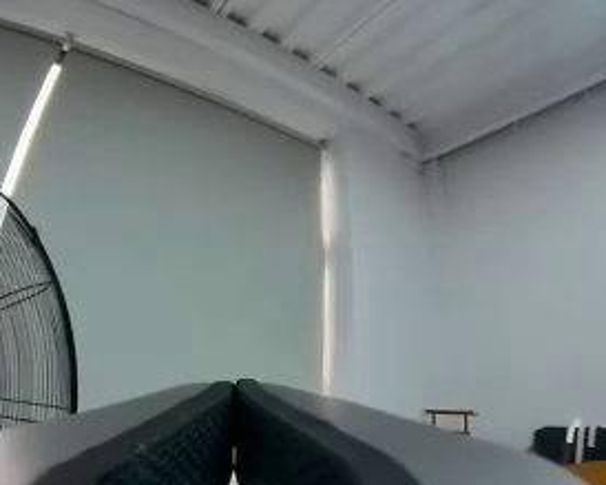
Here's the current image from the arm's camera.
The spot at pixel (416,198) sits 2.80 m from the camera.
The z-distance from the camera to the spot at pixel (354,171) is 2.27 m.
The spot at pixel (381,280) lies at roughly 2.22 m from the camera.
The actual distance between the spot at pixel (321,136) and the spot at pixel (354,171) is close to 0.37 m.
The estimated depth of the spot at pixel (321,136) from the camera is 2.37 m.
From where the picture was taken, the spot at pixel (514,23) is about 1.73 m away.
